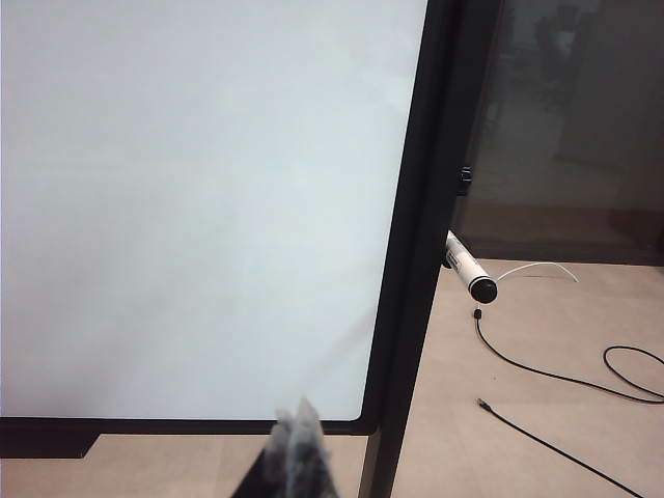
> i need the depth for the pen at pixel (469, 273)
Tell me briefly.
I'd say 28.2cm.
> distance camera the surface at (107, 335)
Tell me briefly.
About 34.3cm.
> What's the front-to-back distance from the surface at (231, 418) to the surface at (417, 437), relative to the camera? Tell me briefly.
84.5cm farther.
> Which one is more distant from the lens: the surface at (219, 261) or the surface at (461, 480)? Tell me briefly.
The surface at (461, 480) lies farther out.
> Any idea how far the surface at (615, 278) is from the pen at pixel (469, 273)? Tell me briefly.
About 222.3cm, straight-line.
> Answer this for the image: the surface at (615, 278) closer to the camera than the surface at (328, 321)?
No
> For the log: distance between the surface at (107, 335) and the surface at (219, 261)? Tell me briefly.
~10.3cm
